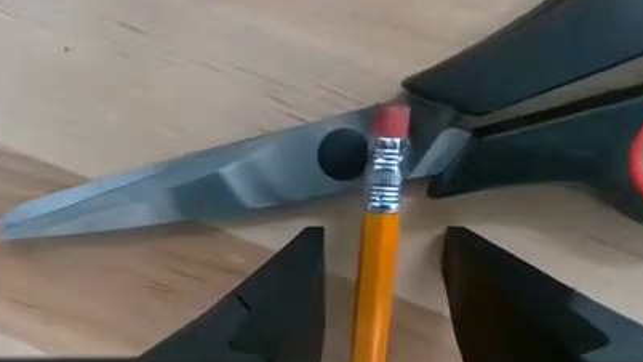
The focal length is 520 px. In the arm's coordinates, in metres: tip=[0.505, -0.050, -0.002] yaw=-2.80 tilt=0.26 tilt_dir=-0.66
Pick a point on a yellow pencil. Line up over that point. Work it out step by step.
Yellow pencil: pixel (375, 316)
Where the gripper would land: (393, 246)
Offset right in the picture ≈ -0.003 m
Offset up in the picture ≈ -0.011 m
Picture right, in the arm's axes = (cos(yaw), sin(yaw)) = (cos(-2.80), sin(-2.80)) = (-0.942, -0.335)
Picture up, in the arm's axes = (-sin(yaw), cos(yaw)) = (0.335, -0.942)
Move = offset right × picture right + offset up × picture up = -0.003 × (-0.942, -0.335) + (-0.011) × (0.335, -0.942) = (-0.001, 0.011) m
Goal = tip + move = (0.505, -0.050) + (-0.001, 0.011) = (0.504, -0.039) m
Length of the move = √((-0.001)² + 0.011²) = 0.011 m
Lined up before the move (within 0.02 m)? 0.011 < 0.02, so yes
